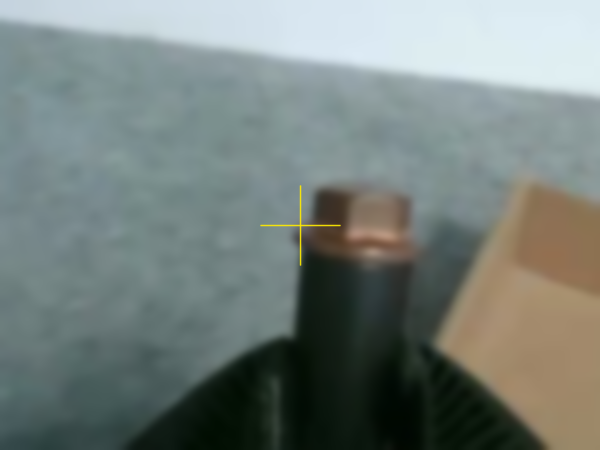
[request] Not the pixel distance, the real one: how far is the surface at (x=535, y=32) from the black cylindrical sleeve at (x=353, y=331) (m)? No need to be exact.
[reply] The estimated distance from the black cylindrical sleeve at (x=353, y=331) to the surface at (x=535, y=32) is 0.34 meters.
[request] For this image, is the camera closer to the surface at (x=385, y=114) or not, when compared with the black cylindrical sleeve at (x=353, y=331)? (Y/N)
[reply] N
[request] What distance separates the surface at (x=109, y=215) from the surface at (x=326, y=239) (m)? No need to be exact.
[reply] The vector from the surface at (x=109, y=215) to the surface at (x=326, y=239) has a length of 0.24 meters.
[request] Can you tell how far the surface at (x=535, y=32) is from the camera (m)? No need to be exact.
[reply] From where the picture was taken, the surface at (x=535, y=32) is about 0.40 meters away.
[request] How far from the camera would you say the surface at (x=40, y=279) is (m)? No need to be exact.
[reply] From the viewpoint of this photo, the surface at (x=40, y=279) is 0.32 meters away.
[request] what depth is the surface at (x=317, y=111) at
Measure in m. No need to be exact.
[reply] The distance between the lens and the surface at (x=317, y=111) is 0.41 meters.
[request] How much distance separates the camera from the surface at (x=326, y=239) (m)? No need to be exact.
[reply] From where the picture was taken, the surface at (x=326, y=239) is about 0.12 meters away.
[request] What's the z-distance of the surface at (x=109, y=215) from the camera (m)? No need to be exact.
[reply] The camera sees the surface at (x=109, y=215) at a depth of 0.35 meters.
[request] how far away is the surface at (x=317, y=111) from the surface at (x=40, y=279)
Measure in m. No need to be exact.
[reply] Going straight from the surface at (x=40, y=279) to the surface at (x=317, y=111) covers 0.17 meters.
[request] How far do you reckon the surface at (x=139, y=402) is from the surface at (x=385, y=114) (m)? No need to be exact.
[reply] The real-world distance between the surface at (x=139, y=402) and the surface at (x=385, y=114) is approximately 0.22 meters.
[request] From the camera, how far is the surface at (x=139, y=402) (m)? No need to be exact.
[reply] The surface at (x=139, y=402) appears at a camera distance of 0.27 meters.
